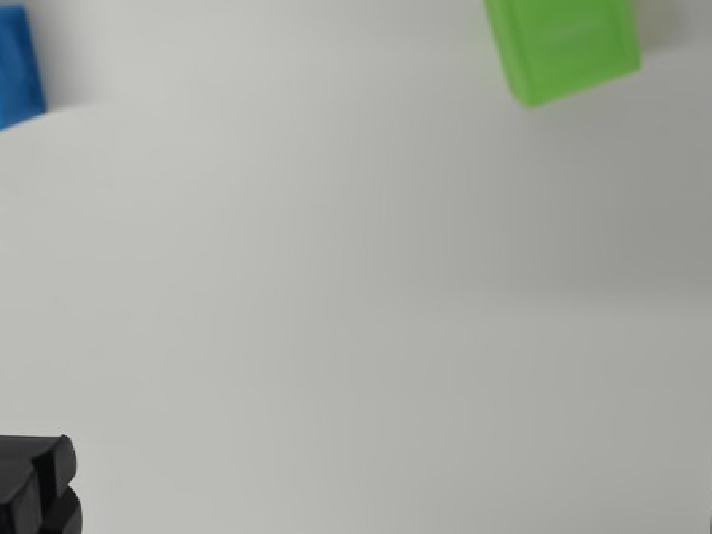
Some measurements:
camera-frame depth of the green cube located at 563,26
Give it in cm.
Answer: Approximately 34.5 cm.
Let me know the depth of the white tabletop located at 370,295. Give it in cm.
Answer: Around 44.3 cm.
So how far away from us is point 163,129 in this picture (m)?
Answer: Its depth is about 0.420 m.
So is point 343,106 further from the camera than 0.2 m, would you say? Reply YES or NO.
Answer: YES
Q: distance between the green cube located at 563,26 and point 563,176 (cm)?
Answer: roughly 9.2 cm
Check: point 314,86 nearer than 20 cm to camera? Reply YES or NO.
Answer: NO
